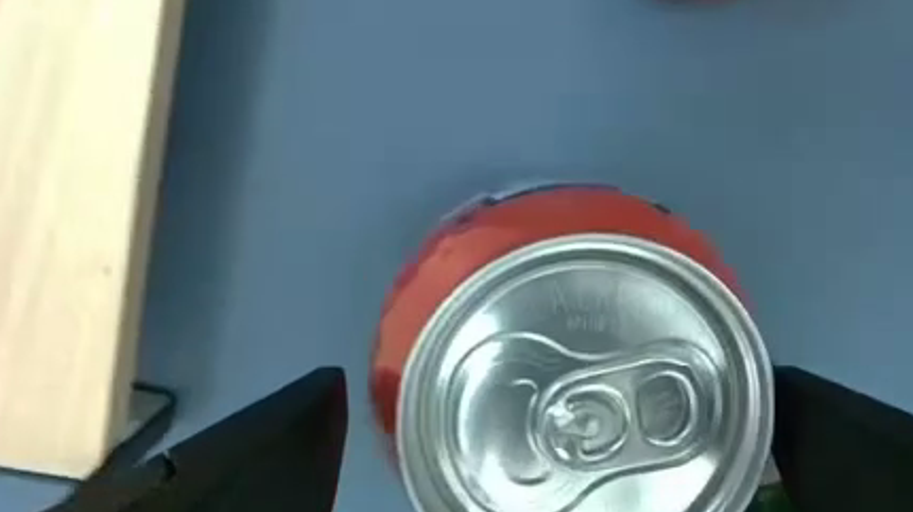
The lateral move that lines the hand up with the upright orange can located at 576,411 is 0.2cm right.
